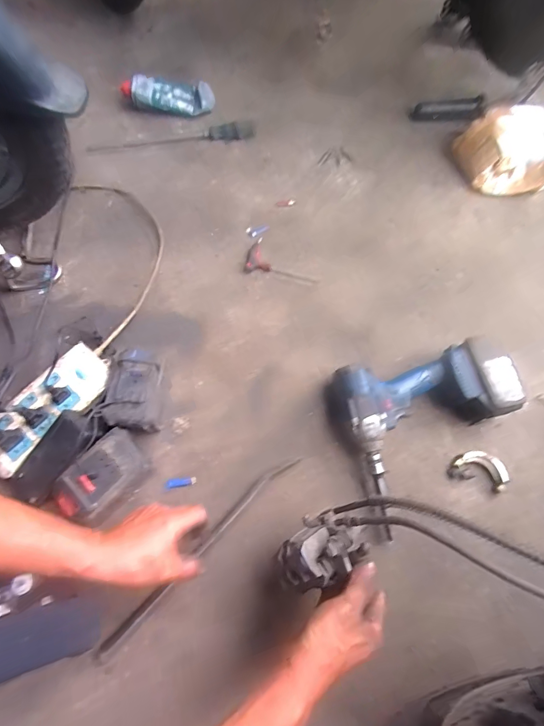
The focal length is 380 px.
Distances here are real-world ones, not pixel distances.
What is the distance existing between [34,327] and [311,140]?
25.94 inches

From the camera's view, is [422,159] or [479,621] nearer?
[479,621]

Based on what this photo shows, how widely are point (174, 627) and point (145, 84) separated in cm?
98.4

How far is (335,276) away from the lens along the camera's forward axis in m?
0.680

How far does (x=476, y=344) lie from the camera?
55.8 centimetres

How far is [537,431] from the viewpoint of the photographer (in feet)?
1.934

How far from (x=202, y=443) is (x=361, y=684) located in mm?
357

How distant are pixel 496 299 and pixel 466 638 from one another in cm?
51.0

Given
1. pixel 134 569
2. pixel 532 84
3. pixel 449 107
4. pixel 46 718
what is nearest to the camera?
pixel 134 569

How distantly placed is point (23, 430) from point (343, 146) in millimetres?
785

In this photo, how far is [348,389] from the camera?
0.554 m

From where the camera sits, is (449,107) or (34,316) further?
(449,107)

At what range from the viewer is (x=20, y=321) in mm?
629

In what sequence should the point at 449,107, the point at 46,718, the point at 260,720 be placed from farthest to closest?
the point at 449,107, the point at 46,718, the point at 260,720

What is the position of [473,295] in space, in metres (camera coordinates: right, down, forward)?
(0.353, -0.120, 0.672)

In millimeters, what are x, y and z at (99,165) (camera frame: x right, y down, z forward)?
(-361, -412, 771)

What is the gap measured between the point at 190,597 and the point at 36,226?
64.4 centimetres

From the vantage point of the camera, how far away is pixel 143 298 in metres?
0.638

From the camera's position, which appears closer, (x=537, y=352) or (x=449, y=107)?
(x=537, y=352)

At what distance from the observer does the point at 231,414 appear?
1.911 ft

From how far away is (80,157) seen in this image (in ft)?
2.552

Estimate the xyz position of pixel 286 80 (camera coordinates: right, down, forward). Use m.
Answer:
(0.034, -0.676, 0.888)

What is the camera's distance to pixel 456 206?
2.439 feet
